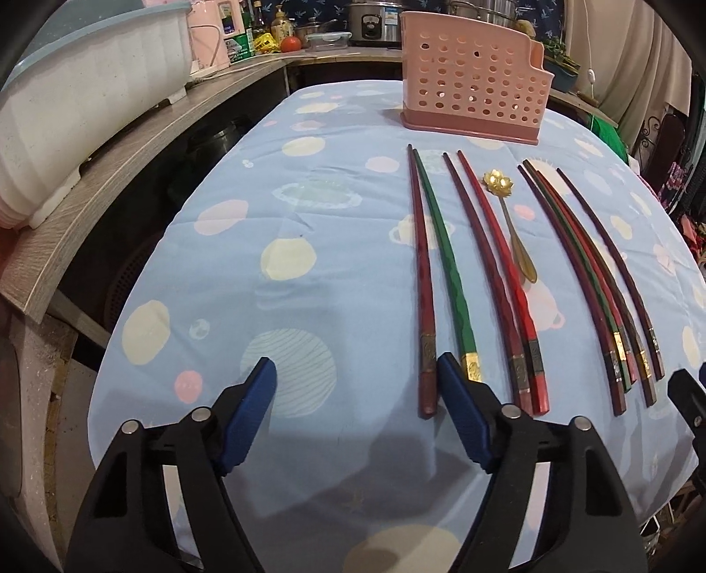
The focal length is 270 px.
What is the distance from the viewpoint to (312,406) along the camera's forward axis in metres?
0.113

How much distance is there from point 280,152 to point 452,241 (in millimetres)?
195

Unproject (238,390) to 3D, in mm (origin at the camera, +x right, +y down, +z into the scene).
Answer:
(-42, 38, 86)

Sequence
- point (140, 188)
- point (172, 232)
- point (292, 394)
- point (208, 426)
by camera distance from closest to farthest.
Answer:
point (208, 426) → point (292, 394) → point (172, 232) → point (140, 188)

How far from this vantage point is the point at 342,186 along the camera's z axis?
0.203m

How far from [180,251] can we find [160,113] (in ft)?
0.891

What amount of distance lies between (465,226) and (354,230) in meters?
0.076

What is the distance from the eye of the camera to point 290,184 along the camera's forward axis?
0.210 m

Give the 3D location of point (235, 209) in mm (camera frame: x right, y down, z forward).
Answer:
(-95, -62, 197)

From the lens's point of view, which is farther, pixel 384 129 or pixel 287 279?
pixel 384 129

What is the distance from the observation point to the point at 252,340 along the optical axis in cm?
13.3

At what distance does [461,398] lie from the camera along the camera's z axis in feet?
0.282

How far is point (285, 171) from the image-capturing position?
8.81 inches

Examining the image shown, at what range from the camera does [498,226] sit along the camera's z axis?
0.167 m

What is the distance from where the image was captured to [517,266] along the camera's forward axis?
150 mm

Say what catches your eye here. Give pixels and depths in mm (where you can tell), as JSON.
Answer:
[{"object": "gold flower-bowl spoon", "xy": [522, 254], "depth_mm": 152}, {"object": "wooden counter", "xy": [132, 146]}, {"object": "pink perforated utensil holder", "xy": [475, 79], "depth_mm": 207}]

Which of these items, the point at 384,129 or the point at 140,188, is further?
the point at 140,188

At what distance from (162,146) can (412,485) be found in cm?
32.6
